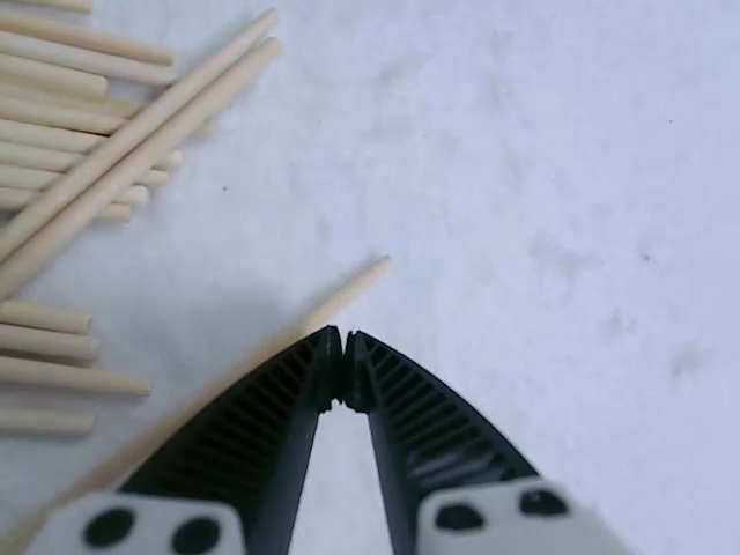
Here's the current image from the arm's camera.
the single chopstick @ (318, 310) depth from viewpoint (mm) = 142
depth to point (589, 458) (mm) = 161
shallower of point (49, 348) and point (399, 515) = point (399, 515)
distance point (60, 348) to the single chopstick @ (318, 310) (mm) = 61
